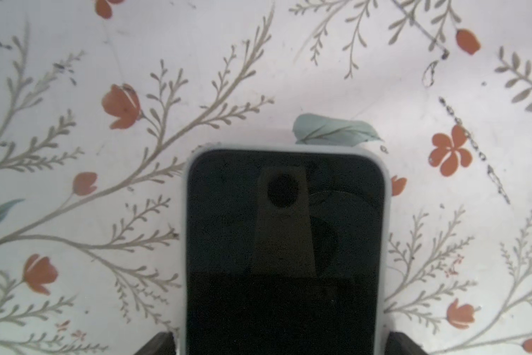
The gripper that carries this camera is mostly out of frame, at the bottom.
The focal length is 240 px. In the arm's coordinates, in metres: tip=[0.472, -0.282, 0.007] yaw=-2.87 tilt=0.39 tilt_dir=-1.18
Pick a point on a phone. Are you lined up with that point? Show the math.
Phone: at (249, 341)
Where the gripper would land: (283, 344)
Error right in the image ≈ -0.011 m
Error up in the image ≈ 0.007 m
Image right, in the arm's axes = (cos(yaw), sin(yaw)) = (cos(-2.87), sin(-2.87)) = (-0.963, -0.268)
Image up, in the arm's axes = (-sin(yaw), cos(yaw)) = (0.268, -0.963)
Move = error right × image right + error up × image up = -0.011 × (-0.963, -0.268) + 0.007 × (0.268, -0.963) = (0.012, -0.004) m
Goal = tip + move = (0.472, -0.282) + (0.012, -0.004) = (0.484, -0.286) m
Length of the move = √(0.012² + (-0.004)²) = 0.013 m
Lined up (within 0.02 m)? 0.013 < 0.02, so yes
